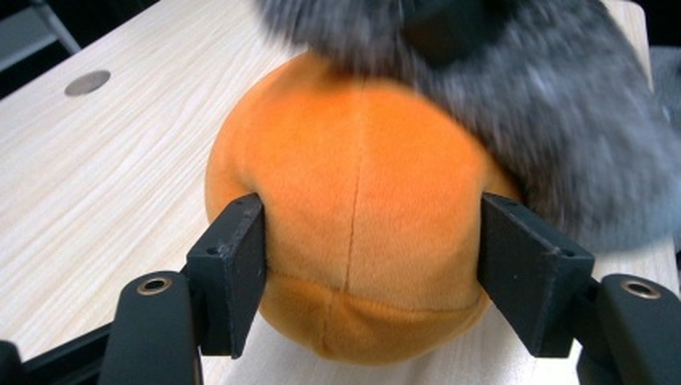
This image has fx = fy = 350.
Prompt: How far back from the lens is the ball at (354,209)?
Response: Approximately 77 millimetres

Prompt: how far away is the point at (493,313) from the cloth at (522,97)
Response: Approximately 118 millimetres

Prompt: Say the depth of the point at (617,199).
Response: Approximately 97 millimetres

Prompt: Can you tell me which is farther away, the point at (198,297) or the point at (71,260)?
Response: The point at (71,260)

Prompt: Which is the far one, the cloth at (522,97) or the point at (100,186)?
Response: The point at (100,186)

Prompt: By how much does the camera's distance to the point at (429,366) exceed its distance to the point at (587,188)?
Response: Approximately 61 millimetres

